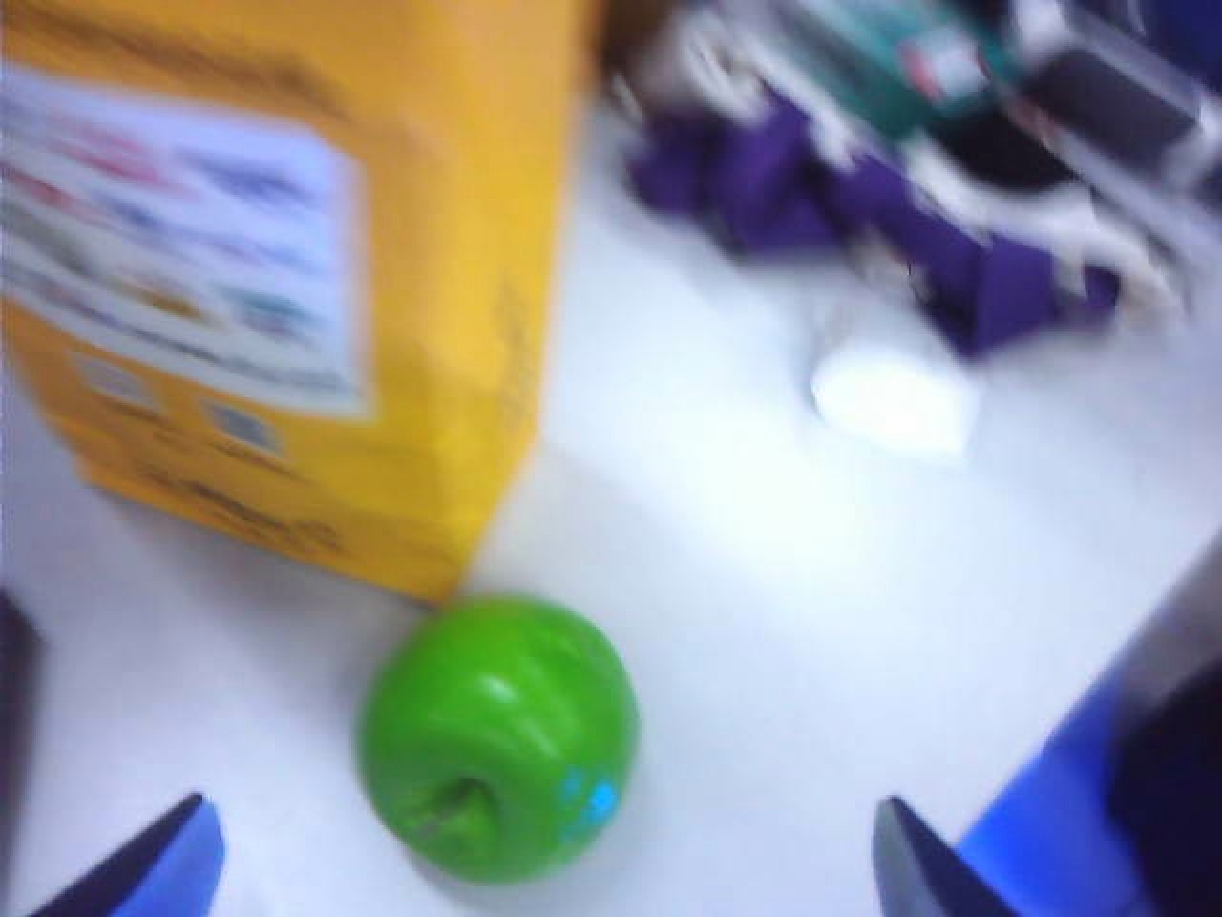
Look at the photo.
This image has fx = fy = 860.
Find the bag and give the pixel. -> x=289, y=268
Is the breadth of the apple smaller than 1 inch? -> No.
